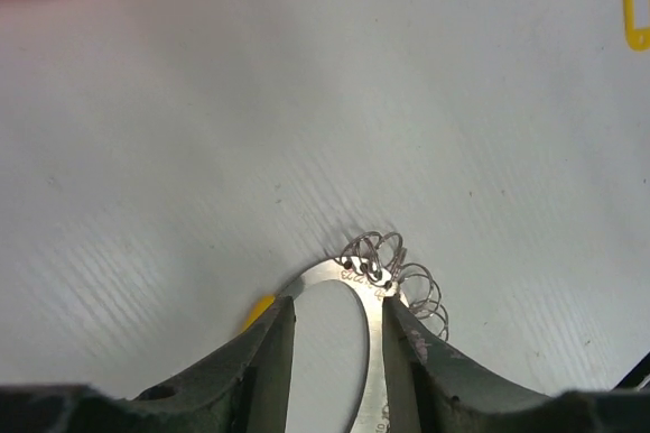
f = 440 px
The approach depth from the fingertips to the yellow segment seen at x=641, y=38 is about 17 centimetres.
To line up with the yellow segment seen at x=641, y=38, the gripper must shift right.
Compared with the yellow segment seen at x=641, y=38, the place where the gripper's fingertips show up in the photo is lower.
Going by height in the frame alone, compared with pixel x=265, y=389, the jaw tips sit higher.
